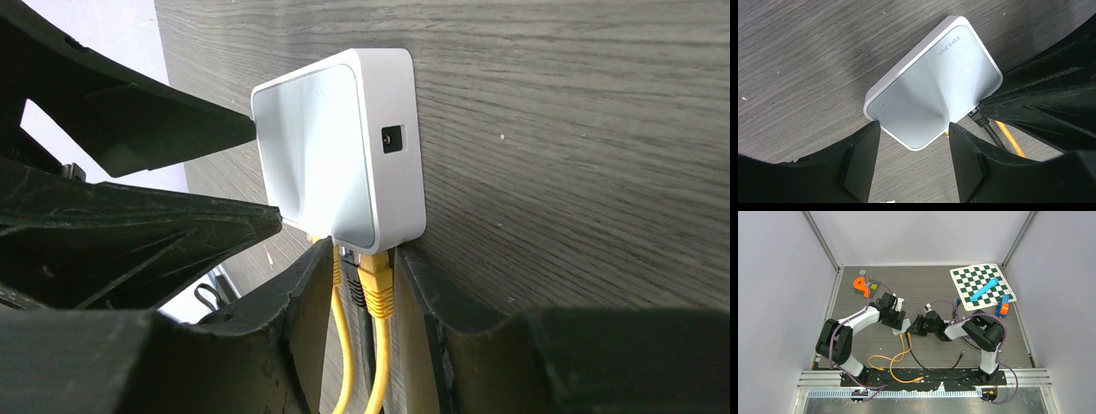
Please give distance of the switch seen at (x=346, y=147) from the plugs seen at (x=376, y=280).
5.4 cm
Can you tell how far the switch seen at (x=346, y=147) is from the camera?
12.8 cm
How much distance separates the camera from the spot at (x=472, y=211)?
11.8 cm
Please determine how far apart the spot at (x=31, y=231) and the spot at (x=216, y=29) are.
22.1 cm
What's the distance to the plugs seen at (x=376, y=280) from the camera position?
14.7 cm
